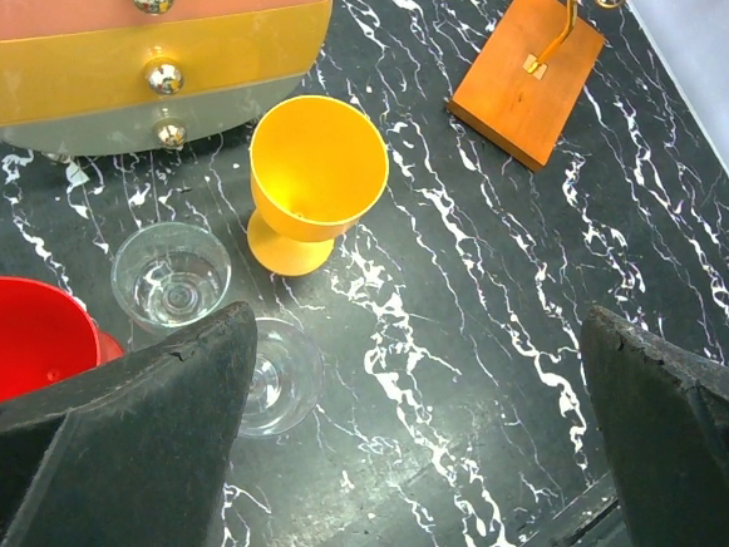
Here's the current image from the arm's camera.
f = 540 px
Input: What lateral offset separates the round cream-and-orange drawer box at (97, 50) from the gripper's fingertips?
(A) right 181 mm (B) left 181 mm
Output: B
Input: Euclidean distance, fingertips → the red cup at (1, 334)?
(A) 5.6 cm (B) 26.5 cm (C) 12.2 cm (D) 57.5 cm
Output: B
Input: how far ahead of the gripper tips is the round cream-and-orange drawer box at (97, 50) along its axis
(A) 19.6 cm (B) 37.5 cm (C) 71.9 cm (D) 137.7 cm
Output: A
